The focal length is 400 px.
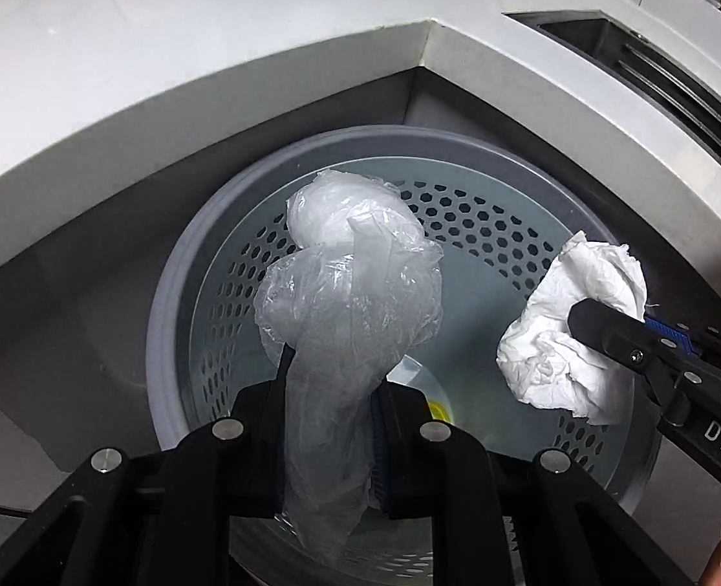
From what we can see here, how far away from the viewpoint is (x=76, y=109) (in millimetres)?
111

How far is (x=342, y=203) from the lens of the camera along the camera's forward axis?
0.130 metres

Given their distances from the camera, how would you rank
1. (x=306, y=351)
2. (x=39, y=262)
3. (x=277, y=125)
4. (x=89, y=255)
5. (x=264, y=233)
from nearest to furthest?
(x=306, y=351), (x=39, y=262), (x=89, y=255), (x=277, y=125), (x=264, y=233)

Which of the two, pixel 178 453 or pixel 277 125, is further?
pixel 277 125

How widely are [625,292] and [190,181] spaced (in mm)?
203

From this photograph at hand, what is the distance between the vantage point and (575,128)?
0.623 feet

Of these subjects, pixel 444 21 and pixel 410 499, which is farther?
pixel 444 21

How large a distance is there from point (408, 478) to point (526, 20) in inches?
13.66

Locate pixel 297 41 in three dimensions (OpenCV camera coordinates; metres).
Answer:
(-0.028, -0.116, 0.155)

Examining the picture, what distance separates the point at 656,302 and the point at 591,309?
0.408 feet

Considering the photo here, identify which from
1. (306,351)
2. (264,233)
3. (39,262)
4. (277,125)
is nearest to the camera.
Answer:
(306,351)

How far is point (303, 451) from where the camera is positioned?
0.090 meters

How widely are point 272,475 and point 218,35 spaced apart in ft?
0.611

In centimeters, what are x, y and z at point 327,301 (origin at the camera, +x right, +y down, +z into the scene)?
(-0.9, 0.2, 10.6)

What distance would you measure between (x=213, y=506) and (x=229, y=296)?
0.173 metres

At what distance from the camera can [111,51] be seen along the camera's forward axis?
0.138m

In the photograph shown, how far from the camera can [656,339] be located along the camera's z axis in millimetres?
116

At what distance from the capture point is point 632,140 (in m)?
0.167

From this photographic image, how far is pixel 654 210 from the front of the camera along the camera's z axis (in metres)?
0.179

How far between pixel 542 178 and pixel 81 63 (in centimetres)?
27.3

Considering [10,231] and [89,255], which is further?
[89,255]

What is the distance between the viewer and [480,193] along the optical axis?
26.0cm

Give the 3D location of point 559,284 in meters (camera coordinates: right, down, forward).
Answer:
(0.083, -0.002, 0.152)
